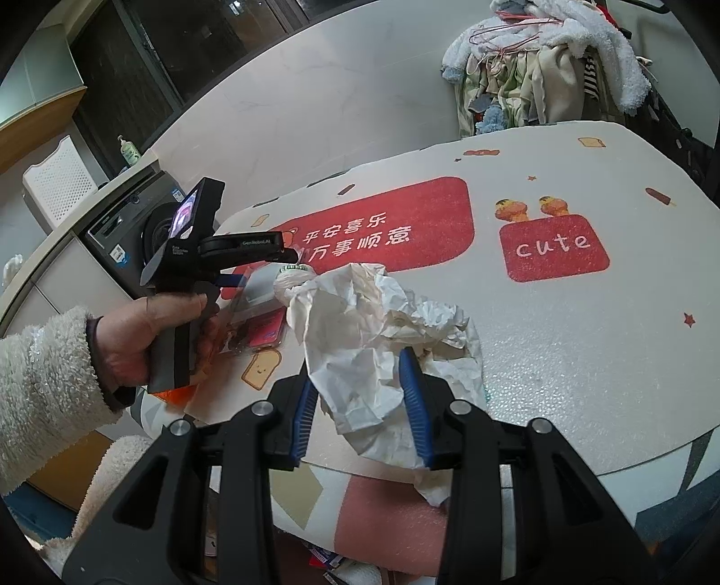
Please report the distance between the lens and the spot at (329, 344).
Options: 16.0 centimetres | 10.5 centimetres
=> 10.5 centimetres
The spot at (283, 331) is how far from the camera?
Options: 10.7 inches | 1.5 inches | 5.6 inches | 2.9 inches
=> 10.7 inches
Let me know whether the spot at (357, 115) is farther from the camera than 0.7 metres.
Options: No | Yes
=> Yes
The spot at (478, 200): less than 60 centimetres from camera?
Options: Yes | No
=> Yes
